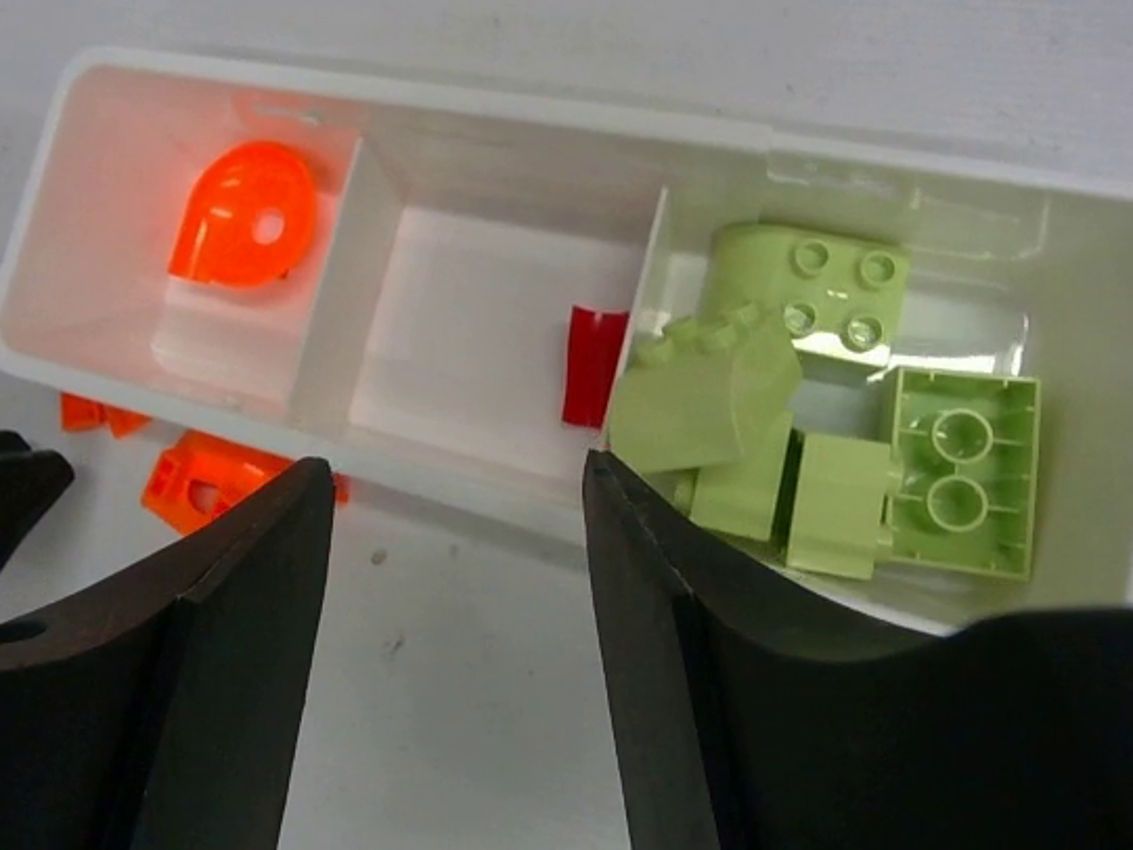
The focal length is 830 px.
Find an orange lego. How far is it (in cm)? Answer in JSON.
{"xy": [246, 233], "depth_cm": 26.0}
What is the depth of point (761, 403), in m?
0.186
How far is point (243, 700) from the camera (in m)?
0.093
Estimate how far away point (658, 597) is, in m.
0.083
